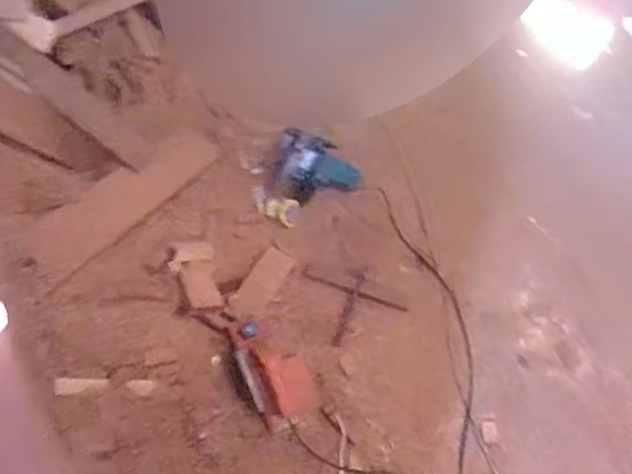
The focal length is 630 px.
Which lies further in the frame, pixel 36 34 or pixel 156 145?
pixel 156 145

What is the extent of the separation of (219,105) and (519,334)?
1141 mm

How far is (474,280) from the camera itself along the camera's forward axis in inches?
65.53

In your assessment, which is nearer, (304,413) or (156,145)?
(304,413)

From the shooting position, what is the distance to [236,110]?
6.598 feet

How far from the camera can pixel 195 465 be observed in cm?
136.8

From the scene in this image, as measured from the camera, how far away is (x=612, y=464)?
1414 mm

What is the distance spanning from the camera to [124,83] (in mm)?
1960

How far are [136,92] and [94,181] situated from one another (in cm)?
41.4

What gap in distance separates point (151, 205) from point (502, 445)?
1070 millimetres

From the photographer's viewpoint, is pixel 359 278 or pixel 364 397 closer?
pixel 364 397

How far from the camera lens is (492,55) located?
207.1 cm

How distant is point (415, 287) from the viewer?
5.442ft

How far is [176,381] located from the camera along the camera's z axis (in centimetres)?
143.9

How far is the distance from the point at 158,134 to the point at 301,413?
2.953ft

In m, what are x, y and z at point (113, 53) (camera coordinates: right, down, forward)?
(-0.629, -0.573, 1.960)

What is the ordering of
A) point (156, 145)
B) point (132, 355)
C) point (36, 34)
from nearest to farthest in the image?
point (132, 355)
point (36, 34)
point (156, 145)

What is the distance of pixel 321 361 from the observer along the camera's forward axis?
1498mm

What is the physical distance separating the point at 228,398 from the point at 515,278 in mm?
803

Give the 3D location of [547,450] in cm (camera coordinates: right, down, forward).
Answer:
(52.4, 48.3, 142.5)

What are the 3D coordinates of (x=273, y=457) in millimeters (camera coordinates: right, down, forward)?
(-93, 481, 1370)

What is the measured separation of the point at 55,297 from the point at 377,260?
2.652ft

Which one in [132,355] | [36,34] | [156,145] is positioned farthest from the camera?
[156,145]
